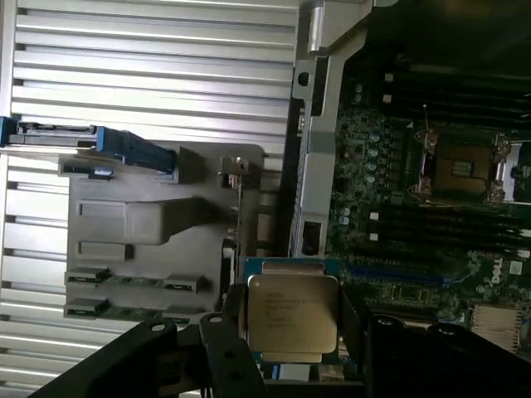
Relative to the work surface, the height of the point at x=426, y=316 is 1.7 centimeters.
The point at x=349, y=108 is 1.9 centimeters above the work surface.
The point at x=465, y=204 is 1.8 centimeters above the work surface.
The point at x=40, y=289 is 0.0 centimeters above the work surface.
